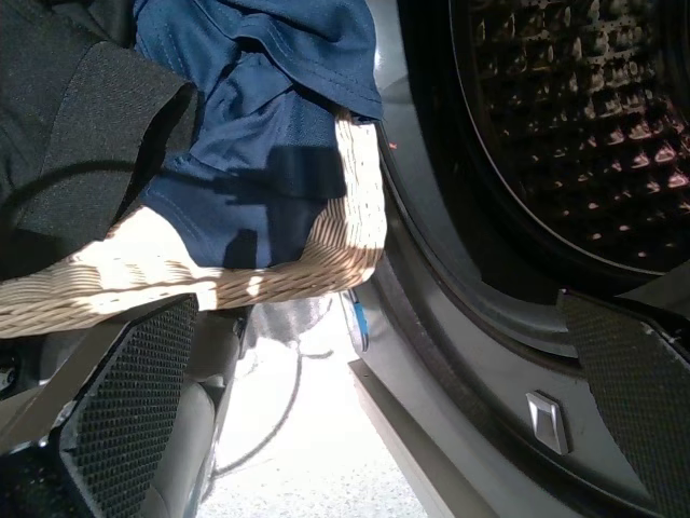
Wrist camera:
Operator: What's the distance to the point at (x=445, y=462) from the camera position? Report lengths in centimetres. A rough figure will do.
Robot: around 28 centimeters
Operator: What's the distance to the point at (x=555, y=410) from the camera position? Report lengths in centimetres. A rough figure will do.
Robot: around 17 centimeters
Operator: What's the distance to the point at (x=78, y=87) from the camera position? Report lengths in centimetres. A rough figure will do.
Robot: around 22 centimeters
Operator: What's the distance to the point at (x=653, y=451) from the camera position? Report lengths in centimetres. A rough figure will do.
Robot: around 8 centimeters
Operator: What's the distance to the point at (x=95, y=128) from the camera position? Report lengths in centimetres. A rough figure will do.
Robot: around 22 centimeters
